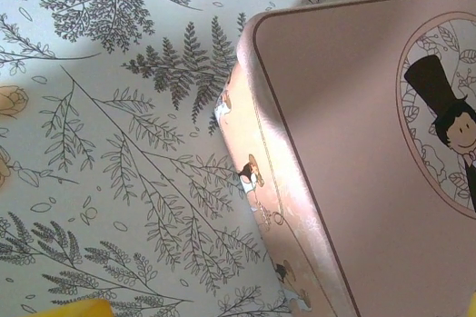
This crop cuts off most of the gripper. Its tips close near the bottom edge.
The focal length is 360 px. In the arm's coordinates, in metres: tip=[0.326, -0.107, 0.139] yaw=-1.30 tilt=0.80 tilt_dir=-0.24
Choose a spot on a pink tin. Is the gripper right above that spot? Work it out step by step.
Pink tin: pixel (398, 193)
Where the gripper would land: (185, 285)
Gap right in the picture ≈ 0.076 m
Gap up in the picture ≈ 0.045 m
Picture right, in the arm's axes = (cos(yaw), sin(yaw)) = (cos(-1.30), sin(-1.30)) = (0.267, -0.964)
Picture up, in the arm's axes = (-sin(yaw), cos(yaw)) = (0.964, 0.267)
Move = gap right × picture right + gap up × picture up = 0.076 × (0.267, -0.964) + 0.045 × (0.964, 0.267) = (0.064, -0.061) m
New position = tip + move = (0.326, -0.107) + (0.064, -0.061) = (0.390, -0.168) m
Distance to move = √(0.064² + (-0.061)²) = 0.088 m
Lined up (within 0.02 m)? 0.088 ≥ 0.02, so no
